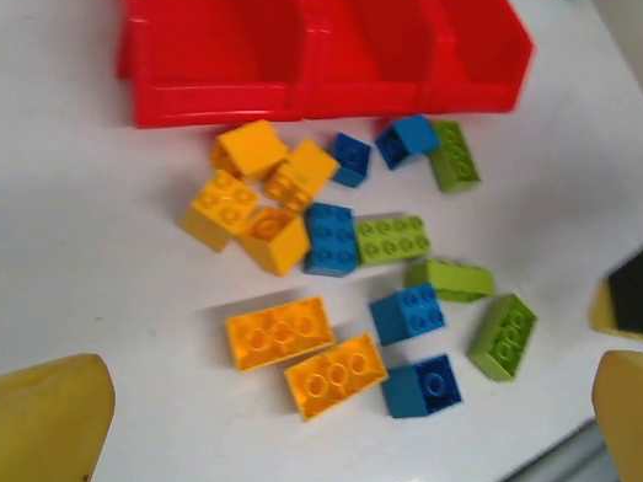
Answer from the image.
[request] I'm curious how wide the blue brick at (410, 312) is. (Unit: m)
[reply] Around 0.030 meters.
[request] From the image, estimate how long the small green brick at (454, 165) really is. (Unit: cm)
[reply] Around 6.8 centimeters.
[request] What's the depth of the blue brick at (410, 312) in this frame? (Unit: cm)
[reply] Around 32.0 centimeters.
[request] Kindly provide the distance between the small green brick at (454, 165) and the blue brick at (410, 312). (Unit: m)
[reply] Around 0.158 meters.
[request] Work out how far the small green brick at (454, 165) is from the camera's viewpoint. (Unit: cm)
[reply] Around 42.6 centimeters.
